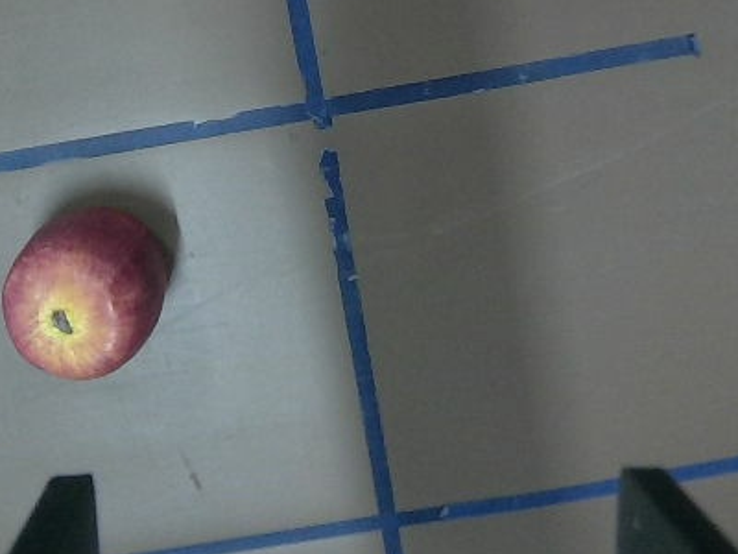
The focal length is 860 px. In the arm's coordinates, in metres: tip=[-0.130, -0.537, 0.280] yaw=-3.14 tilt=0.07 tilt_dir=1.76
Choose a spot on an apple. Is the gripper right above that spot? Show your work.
Apple: at (89, 277)
Spot straight below the gripper: (305, 190)
Offset right in the picture ≈ -0.099 m
Offset up in the picture ≈ -0.025 m
Picture right, in the arm's axes = (cos(yaw), sin(yaw)) = (cos(-3.14), sin(-3.14)) = (-1.000, -0.002)
Picture up, in the arm's axes = (-sin(yaw), cos(yaw)) = (0.002, -1.000)
Move = offset right × picture right + offset up × picture up = -0.099 × (-1.000, -0.002) + (-0.025) × (0.002, -1.000) = (0.099, 0.025) m
Target = tip + move = (-0.130, -0.537) + (0.099, 0.025) = (-0.031, -0.512) m
Length of the move = √(0.099² + 0.025²) = 0.102 m
Lined up (within 0.02 m)? 0.102 ≥ 0.02, so no
